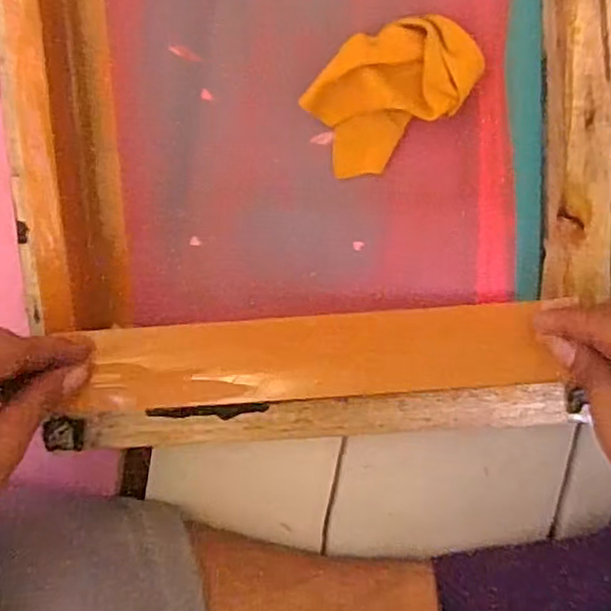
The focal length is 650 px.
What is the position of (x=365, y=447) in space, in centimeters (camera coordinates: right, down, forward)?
(4.3, 9.7, 50.1)

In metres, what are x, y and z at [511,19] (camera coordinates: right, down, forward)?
(0.131, -0.185, 0.393)

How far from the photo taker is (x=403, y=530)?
20.17 inches

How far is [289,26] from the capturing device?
1.286ft

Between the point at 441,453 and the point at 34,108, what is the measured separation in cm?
36.7

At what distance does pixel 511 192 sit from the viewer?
428 mm

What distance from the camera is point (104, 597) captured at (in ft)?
1.406

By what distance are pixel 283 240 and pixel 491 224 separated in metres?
0.140

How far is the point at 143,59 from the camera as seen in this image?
1.281 feet

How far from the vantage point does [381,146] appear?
1.350ft

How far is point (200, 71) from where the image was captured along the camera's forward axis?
397mm

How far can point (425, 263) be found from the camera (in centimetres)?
44.2

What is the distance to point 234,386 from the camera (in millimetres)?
432

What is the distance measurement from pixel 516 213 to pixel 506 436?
167mm

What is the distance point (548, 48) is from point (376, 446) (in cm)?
30.0

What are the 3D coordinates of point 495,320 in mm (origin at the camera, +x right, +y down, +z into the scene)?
(118, 4, 416)
